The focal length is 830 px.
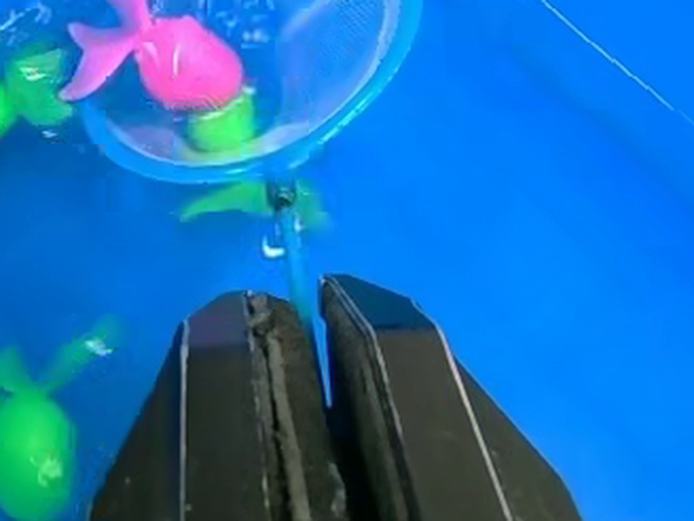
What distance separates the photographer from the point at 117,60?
164 millimetres

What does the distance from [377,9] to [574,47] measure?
6.4cm

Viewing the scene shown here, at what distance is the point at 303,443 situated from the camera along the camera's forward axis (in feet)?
0.22

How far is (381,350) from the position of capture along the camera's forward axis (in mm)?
72

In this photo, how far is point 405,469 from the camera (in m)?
0.06

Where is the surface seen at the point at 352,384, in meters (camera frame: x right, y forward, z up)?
(0.000, 0.073, -0.011)

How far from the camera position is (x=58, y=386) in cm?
16.2

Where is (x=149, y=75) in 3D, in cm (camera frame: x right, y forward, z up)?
(-4.0, 16.5, 3.8)

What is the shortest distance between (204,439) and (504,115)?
6.33 inches

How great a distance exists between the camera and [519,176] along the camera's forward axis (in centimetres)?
20.3

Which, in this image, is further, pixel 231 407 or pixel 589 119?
pixel 589 119

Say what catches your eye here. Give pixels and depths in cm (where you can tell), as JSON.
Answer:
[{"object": "net", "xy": [309, 9]}, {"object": "pink fish", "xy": [172, 54], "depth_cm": 16.5}]

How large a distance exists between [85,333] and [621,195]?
12.7cm

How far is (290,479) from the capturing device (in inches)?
2.48

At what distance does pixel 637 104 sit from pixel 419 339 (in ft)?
0.50

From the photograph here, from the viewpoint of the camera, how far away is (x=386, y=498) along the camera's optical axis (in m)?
0.06

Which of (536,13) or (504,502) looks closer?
(504,502)
